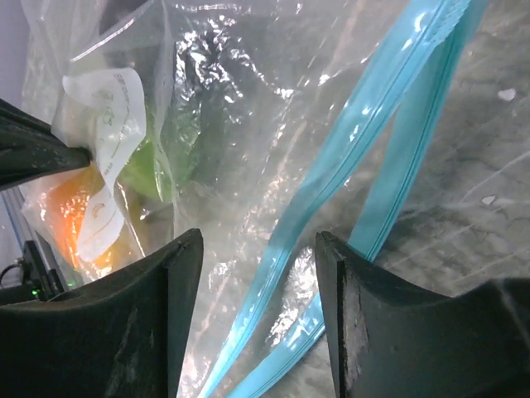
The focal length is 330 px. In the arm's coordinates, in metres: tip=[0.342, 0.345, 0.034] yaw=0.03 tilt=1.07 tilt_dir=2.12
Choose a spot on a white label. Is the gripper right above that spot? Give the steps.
White label: at (113, 91)
Where the gripper would land: (289, 230)
Offset right in the picture ~ -0.075 m
Offset up in the picture ~ 0.071 m
Picture right, in the arm's axes = (cos(yaw), sin(yaw)) = (cos(0.03), sin(0.03)) = (1.000, 0.030)
Picture up, in the arm's axes = (-sin(yaw), cos(yaw)) = (-0.030, 1.000)
Move = offset right * picture right + offset up * picture up = -0.075 * (1.000, 0.030) + 0.071 * (-0.030, 1.000) = (-0.077, 0.069) m
Goal = tip + move = (0.342, 0.345) + (-0.077, 0.069) = (0.265, 0.414) m
Length of the move = sqrt((-0.077)**2 + 0.069**2) = 0.103 m
Lined up (within 0.02 m)? 0.103 >= 0.02, so no
